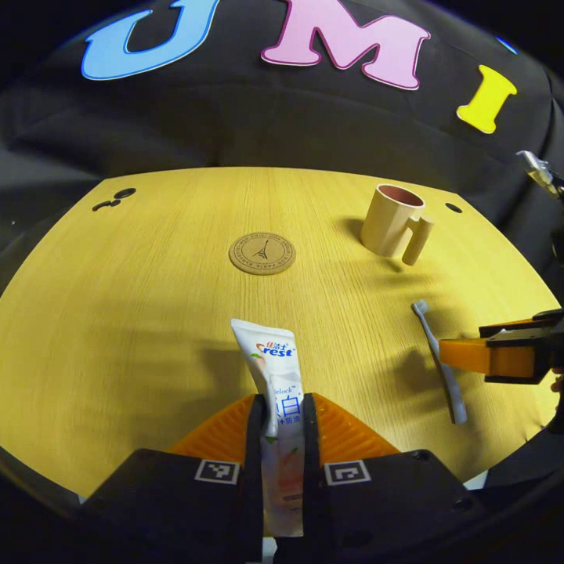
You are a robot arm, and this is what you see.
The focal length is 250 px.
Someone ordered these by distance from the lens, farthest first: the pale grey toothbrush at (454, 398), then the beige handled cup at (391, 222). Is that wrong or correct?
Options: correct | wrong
wrong
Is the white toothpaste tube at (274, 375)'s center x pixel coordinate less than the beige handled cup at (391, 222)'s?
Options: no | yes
yes
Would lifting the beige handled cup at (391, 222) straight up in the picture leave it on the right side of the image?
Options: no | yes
yes
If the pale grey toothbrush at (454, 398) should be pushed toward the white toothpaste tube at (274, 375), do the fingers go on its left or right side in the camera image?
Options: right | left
right
